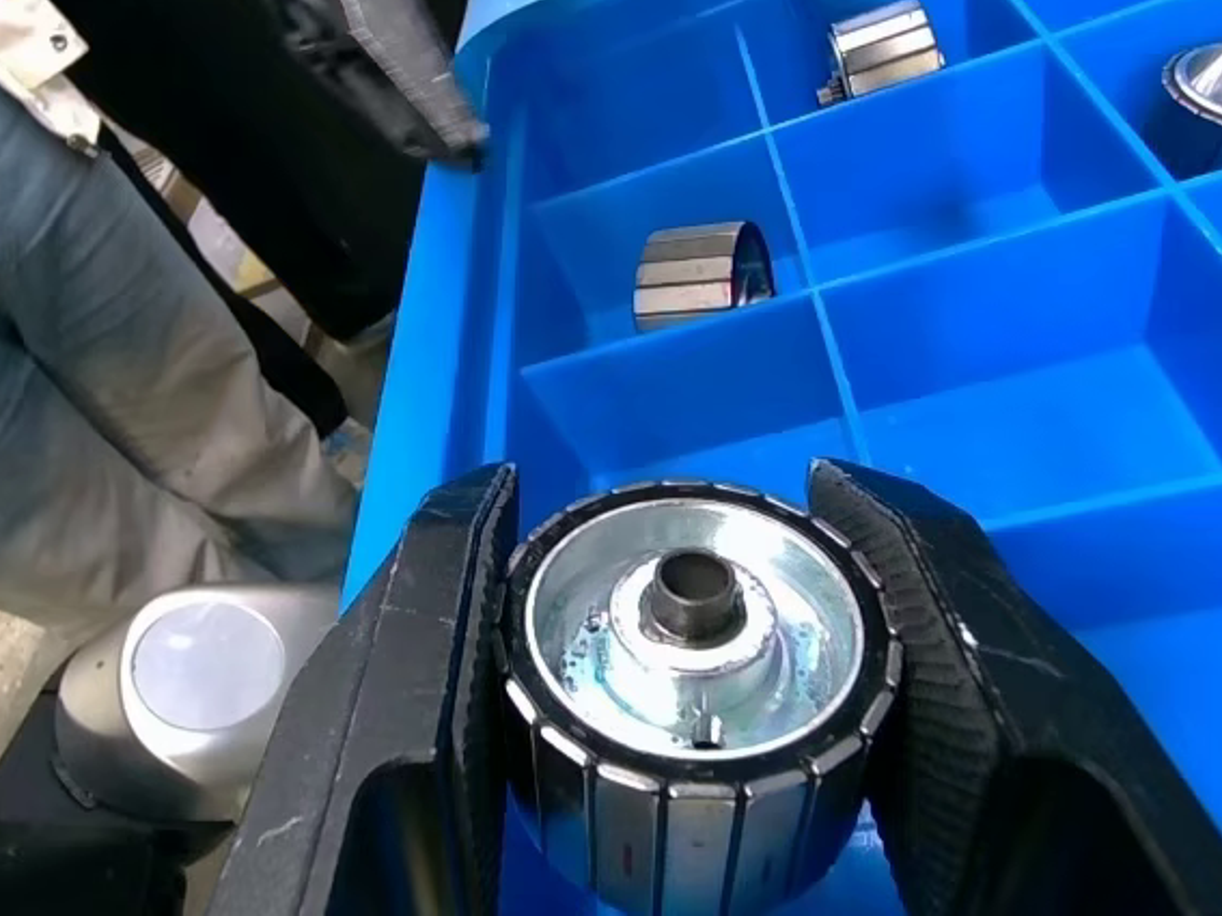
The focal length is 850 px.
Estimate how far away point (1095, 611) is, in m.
0.119
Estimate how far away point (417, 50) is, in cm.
9.7
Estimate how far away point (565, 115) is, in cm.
20.6
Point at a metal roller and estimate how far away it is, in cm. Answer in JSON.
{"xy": [701, 669], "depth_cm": 7.0}
